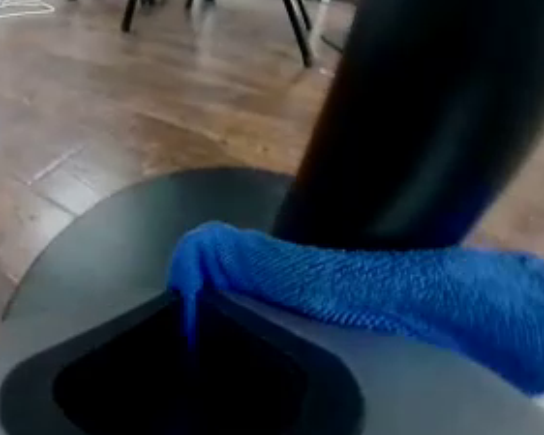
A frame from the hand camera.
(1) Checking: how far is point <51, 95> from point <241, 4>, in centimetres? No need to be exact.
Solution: 113 cm
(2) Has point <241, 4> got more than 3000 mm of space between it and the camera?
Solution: No
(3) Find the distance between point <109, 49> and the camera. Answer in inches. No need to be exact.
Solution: 18 in
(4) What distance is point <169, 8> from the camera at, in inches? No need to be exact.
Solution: 32 in
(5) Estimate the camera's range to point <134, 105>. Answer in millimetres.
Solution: 325 mm
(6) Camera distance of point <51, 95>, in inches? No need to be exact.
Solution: 12 in
